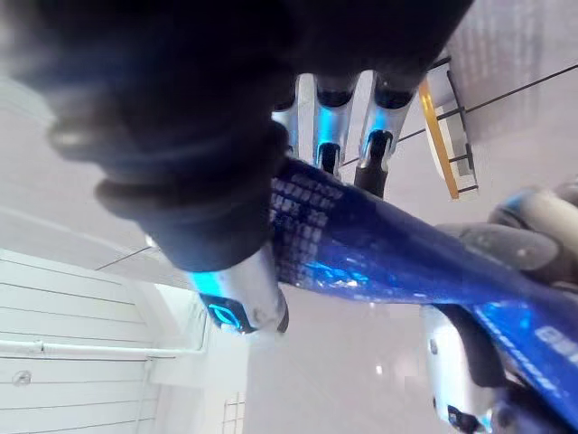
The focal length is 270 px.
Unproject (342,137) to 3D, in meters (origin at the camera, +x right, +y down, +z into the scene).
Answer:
(0.034, -0.048, 0.149)

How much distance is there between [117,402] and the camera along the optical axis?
6.787 feet

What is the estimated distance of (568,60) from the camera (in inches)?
15.43

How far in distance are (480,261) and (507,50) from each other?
0.466 m

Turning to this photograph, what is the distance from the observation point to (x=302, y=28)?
0.181 feet

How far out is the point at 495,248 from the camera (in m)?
0.102

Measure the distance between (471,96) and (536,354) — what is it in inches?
19.74

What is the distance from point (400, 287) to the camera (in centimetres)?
9.7

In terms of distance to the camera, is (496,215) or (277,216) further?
(496,215)

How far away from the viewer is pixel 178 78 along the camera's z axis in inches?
1.67

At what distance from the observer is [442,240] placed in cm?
9.9

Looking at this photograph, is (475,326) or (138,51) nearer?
(138,51)

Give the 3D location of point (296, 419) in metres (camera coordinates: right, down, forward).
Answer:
(0.054, 0.662, 0.934)

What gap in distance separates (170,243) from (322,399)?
103.0cm

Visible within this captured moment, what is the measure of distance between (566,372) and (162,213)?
127 mm

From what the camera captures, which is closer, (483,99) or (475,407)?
(475,407)

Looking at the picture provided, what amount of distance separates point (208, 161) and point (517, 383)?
140 millimetres

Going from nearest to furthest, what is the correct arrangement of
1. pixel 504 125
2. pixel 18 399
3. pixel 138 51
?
pixel 138 51 < pixel 504 125 < pixel 18 399

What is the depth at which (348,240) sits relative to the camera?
3.82 inches

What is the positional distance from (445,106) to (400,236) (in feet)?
1.597

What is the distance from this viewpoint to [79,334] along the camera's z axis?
2.003 metres

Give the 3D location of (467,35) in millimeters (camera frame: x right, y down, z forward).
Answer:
(254, -258, 370)

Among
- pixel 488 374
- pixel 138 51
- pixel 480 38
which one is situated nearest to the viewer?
pixel 138 51
